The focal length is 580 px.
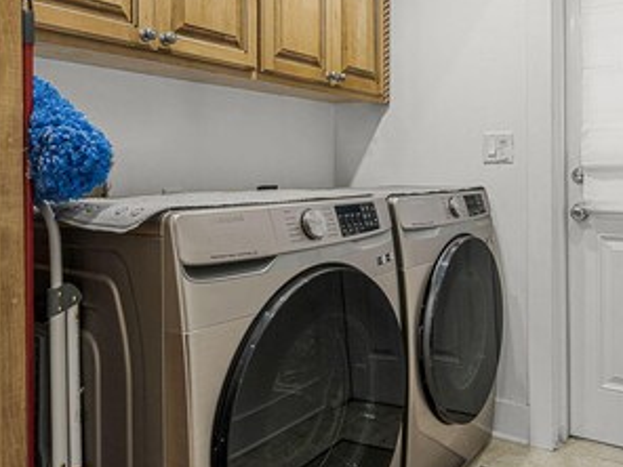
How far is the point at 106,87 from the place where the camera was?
178 centimetres

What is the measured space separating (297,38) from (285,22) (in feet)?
0.25

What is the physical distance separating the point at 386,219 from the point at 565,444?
1280 mm

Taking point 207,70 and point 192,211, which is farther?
point 207,70

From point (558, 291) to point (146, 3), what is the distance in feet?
5.54

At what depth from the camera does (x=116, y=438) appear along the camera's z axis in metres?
1.20

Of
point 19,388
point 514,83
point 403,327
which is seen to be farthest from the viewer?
point 514,83

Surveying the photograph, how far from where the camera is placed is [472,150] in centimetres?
219

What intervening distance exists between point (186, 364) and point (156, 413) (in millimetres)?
115

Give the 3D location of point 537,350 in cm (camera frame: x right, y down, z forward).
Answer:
(85, 43, 211)

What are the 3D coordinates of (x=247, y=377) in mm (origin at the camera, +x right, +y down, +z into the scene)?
(-111, 266, 1164)

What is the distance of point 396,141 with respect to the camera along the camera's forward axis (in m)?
2.39

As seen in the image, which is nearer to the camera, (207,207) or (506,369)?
(207,207)

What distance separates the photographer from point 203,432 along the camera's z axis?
1.11 m

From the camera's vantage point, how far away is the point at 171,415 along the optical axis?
1114 millimetres

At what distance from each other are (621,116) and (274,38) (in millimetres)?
1277

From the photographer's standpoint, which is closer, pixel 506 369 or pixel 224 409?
pixel 224 409

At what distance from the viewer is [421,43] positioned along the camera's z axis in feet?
7.44

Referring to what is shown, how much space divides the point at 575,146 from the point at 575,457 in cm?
114

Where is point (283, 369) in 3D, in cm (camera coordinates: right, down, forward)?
(-5, 27, 126)

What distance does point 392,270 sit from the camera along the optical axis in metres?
1.59

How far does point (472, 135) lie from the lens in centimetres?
218

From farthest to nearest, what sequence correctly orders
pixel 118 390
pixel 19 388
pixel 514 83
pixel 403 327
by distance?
pixel 514 83
pixel 403 327
pixel 118 390
pixel 19 388
